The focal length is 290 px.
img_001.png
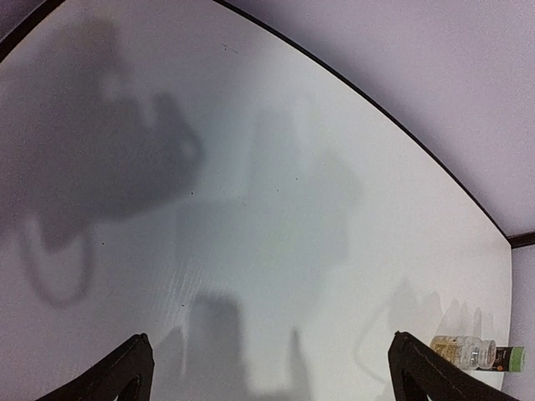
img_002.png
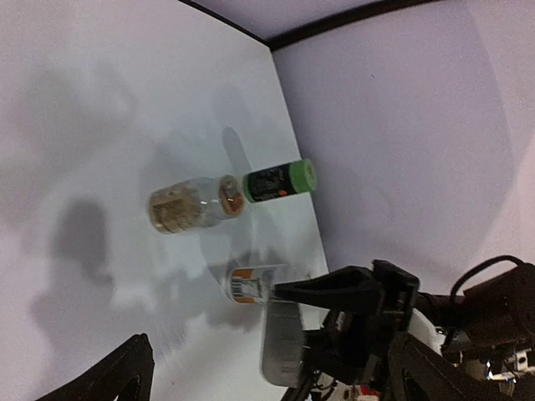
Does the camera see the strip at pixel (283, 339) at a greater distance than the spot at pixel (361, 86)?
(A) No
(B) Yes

A

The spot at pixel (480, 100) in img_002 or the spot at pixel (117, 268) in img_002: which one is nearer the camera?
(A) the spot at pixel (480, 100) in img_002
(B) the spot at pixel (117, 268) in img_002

B

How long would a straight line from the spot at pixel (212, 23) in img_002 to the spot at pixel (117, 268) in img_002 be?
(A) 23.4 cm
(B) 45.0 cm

B

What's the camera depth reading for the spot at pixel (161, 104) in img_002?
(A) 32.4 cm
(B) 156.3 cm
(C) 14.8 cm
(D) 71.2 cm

A

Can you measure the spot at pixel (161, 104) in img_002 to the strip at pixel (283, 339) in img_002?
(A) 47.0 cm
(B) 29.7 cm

B

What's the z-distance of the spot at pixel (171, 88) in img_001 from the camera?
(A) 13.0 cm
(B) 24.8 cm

B

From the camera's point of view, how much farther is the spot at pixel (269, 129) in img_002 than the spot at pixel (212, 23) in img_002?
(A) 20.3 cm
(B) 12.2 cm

B

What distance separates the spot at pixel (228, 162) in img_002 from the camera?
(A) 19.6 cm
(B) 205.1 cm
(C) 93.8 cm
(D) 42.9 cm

D

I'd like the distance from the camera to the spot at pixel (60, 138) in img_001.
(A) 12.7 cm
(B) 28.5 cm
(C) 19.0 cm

C

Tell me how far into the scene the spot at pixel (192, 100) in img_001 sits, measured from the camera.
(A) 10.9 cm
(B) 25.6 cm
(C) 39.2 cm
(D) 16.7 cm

B

